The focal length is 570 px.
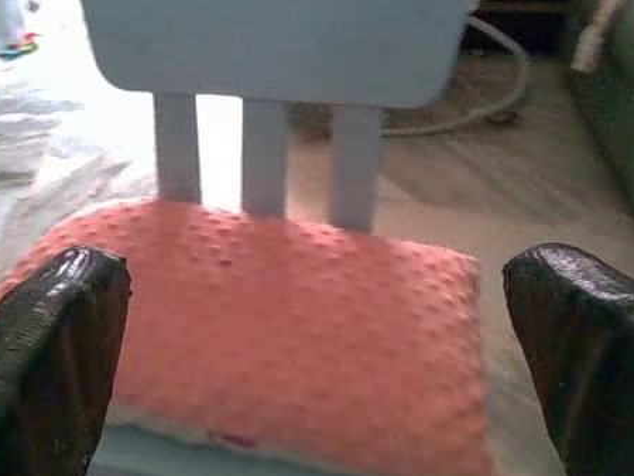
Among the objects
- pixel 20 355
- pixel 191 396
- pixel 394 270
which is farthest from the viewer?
pixel 394 270

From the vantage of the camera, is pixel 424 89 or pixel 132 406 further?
pixel 424 89

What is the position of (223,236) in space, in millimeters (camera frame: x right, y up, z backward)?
(-82, 1, -508)

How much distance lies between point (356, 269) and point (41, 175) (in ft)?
3.383

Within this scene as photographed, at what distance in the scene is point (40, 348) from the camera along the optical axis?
0.219ft

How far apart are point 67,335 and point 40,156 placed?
141.8cm

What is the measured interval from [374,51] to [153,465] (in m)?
0.380

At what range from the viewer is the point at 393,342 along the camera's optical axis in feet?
1.401

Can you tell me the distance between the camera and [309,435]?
384 millimetres

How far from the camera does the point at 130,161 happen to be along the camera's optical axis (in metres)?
1.314

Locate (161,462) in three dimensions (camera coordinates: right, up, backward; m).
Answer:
(-0.114, -0.165, -0.418)

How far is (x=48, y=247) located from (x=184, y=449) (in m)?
0.219

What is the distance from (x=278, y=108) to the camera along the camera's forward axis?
548 millimetres

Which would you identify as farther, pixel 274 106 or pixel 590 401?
pixel 274 106

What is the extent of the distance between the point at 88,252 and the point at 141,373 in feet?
1.118

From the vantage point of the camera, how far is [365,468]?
37.8cm

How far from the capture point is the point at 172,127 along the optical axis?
571mm

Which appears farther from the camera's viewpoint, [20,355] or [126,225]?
[126,225]

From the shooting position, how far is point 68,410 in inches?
2.94

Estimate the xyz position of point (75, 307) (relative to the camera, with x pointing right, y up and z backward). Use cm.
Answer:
(-3.3, -1.0, -7.7)

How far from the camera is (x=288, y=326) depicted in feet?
1.412

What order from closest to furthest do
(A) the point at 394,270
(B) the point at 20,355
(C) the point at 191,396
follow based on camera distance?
(B) the point at 20,355, (C) the point at 191,396, (A) the point at 394,270

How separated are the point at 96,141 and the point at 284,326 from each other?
1125mm
